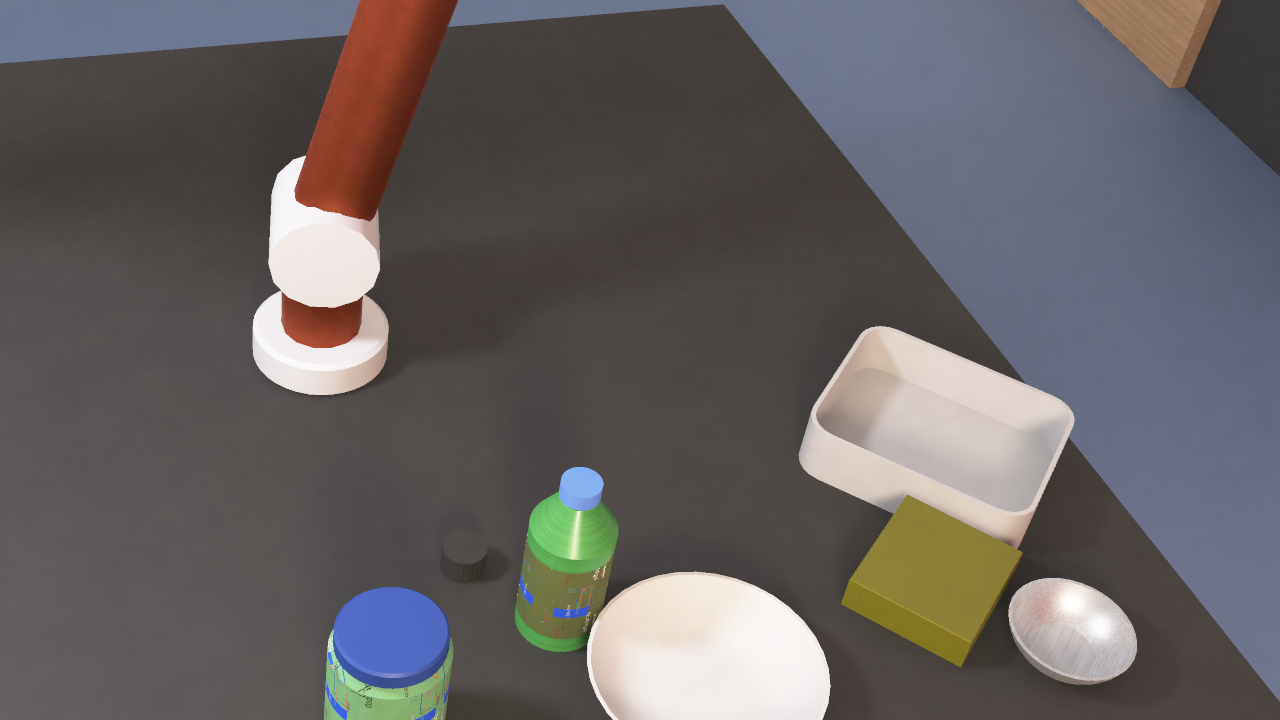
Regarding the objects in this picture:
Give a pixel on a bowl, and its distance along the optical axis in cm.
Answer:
[1071, 631], 136.6 cm

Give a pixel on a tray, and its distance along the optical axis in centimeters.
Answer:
(935, 434), 151.9 centimeters

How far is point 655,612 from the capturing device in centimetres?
129.9

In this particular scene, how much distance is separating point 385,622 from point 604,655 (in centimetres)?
19.5

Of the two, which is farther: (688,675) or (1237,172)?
(1237,172)

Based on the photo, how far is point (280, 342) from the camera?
1.432m

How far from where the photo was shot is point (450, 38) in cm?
188.9

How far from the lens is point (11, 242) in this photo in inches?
60.14

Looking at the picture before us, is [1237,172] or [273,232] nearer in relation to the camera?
[273,232]

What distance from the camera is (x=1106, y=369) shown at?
8.665ft

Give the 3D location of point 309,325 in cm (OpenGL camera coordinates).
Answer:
(-27.2, 2.8, -141.8)

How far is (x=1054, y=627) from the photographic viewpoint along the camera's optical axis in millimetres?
1367

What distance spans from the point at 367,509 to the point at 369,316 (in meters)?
0.195

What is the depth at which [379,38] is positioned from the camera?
4.098 feet

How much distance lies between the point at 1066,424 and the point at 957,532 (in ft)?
0.578

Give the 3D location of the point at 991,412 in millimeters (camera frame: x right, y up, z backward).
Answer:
(315, -47, -1545)

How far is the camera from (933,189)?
2937 millimetres

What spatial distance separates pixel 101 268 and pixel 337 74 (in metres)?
0.362

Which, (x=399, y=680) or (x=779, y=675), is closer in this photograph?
(x=399, y=680)
